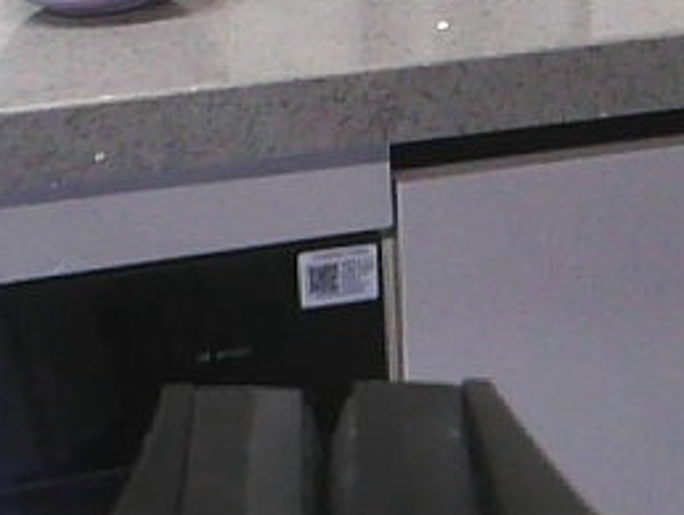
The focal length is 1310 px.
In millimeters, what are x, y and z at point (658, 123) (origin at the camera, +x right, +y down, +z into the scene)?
(158, -67, 657)

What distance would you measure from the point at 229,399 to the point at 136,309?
0.54 metres

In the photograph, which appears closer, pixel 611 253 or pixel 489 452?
pixel 489 452

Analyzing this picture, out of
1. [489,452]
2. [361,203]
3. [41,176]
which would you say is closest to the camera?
[489,452]

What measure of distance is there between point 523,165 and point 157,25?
203mm

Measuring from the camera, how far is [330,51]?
2.047 ft

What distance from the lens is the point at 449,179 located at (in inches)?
25.23

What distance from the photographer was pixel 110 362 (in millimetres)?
652

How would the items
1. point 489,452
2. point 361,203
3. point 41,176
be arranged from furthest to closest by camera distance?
point 361,203 > point 41,176 > point 489,452

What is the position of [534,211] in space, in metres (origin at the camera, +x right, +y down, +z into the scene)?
(0.096, -0.023, 0.658)

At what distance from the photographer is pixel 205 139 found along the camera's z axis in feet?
1.96

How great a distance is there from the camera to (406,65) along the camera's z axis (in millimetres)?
600

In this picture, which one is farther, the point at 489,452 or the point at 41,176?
the point at 41,176

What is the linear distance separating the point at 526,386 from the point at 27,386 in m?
0.26

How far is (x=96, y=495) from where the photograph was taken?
681mm

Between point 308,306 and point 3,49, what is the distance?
201mm

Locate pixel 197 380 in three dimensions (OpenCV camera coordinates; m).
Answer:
(-0.072, 0.061, 0.666)

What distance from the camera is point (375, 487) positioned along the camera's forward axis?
0.10 meters

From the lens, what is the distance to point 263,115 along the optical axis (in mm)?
596

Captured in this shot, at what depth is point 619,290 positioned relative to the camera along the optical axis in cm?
68.8

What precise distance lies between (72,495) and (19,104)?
213mm

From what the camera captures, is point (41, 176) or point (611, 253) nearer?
point (41, 176)
